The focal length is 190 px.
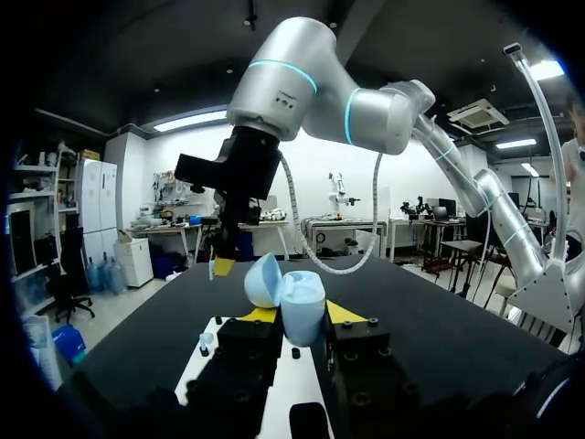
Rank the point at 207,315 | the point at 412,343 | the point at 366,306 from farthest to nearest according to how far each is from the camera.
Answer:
the point at 366,306, the point at 207,315, the point at 412,343

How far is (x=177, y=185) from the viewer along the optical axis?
2739mm

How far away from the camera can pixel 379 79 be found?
2.360m

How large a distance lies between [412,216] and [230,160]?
121.08 inches

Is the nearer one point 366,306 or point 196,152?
point 366,306

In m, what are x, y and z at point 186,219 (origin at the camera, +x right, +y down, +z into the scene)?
(-1.928, -0.166, 2.670)

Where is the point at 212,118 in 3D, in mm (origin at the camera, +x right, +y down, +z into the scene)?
(-1477, -1765, 2412)

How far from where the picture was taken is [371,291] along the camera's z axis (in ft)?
1.347

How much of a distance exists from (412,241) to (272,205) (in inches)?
106.30

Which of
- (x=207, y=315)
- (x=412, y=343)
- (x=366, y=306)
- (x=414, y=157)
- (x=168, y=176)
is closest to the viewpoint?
(x=412, y=343)

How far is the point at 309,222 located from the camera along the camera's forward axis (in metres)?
2.371

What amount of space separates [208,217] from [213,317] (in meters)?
2.500

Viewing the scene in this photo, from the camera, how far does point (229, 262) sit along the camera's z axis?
0.228 metres

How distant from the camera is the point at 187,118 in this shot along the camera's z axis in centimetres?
222.5

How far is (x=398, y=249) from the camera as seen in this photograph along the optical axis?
335.1cm

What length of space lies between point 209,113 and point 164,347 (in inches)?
122.17

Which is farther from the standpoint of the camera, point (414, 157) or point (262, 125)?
point (414, 157)

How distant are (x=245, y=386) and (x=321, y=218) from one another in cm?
264.9

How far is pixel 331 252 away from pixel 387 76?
315.6 centimetres

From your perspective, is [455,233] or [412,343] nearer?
[412,343]

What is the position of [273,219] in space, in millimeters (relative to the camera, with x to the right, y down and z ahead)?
(-455, -145, 2691)

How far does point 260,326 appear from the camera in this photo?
80mm

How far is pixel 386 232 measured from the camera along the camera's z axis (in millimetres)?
2498
